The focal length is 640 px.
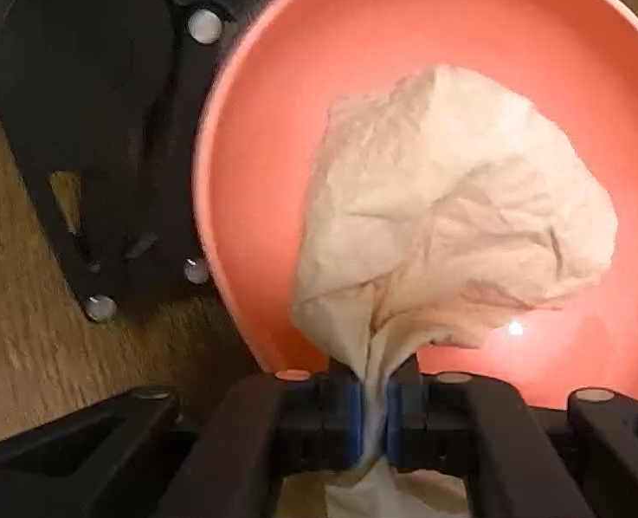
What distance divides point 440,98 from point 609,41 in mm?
74

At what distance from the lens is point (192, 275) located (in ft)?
0.515

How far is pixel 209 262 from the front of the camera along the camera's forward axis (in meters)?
0.143

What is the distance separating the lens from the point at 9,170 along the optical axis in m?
0.190

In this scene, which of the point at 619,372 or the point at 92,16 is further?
the point at 619,372

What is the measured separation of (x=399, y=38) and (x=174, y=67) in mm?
64

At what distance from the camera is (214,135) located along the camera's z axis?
0.452 ft

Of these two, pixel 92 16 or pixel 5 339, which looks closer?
pixel 92 16

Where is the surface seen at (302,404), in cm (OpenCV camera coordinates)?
(-0.3, 2.4, 10.5)

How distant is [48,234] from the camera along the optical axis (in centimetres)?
13.2

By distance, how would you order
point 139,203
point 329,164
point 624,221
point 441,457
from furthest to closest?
1. point 624,221
2. point 139,203
3. point 329,164
4. point 441,457

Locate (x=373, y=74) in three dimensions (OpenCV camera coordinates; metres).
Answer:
(0.015, -0.050, 0.171)

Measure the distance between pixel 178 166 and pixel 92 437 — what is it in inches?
2.97

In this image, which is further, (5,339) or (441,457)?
(5,339)

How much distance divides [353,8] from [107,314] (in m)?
0.095

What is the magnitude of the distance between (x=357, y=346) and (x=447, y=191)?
32 millimetres

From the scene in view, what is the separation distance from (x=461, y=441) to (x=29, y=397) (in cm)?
13.2

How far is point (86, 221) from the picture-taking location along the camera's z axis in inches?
5.56

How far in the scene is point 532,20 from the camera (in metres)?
0.160

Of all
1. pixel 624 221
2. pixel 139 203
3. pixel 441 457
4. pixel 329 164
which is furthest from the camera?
pixel 624 221

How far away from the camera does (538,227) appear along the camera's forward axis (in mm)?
115

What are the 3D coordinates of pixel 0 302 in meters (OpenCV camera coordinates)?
(-0.096, 0.015, 0.177)

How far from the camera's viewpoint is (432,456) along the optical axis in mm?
99
